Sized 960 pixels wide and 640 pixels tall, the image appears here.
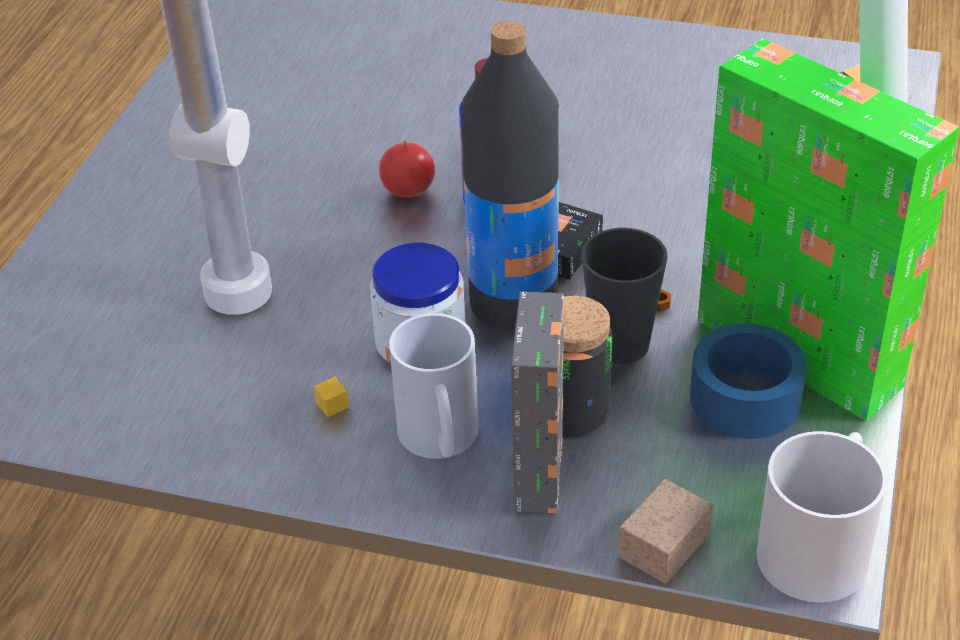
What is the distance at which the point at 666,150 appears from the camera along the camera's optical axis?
1.731 m

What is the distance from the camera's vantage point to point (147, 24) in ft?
11.494

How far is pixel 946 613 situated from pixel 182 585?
43.95 inches

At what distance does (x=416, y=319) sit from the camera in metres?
1.376

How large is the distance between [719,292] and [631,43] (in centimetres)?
52.5

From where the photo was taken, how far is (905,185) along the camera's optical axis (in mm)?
1240

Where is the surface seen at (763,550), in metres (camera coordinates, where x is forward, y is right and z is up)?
(1.277, 0.232, -0.189)

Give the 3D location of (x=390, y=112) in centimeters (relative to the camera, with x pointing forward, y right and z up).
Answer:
(180.2, -10.3, 24.0)

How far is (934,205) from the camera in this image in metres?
1.289

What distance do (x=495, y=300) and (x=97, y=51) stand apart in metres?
2.183

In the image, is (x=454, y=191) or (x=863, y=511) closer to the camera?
(x=863, y=511)

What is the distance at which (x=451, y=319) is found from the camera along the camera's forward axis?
4.511ft

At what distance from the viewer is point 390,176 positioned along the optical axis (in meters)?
1.648

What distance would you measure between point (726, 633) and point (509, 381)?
914 millimetres

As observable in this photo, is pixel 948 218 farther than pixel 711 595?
Yes

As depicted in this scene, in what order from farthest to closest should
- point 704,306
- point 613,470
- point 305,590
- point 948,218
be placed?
point 948,218
point 305,590
point 704,306
point 613,470

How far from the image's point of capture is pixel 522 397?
125.4cm
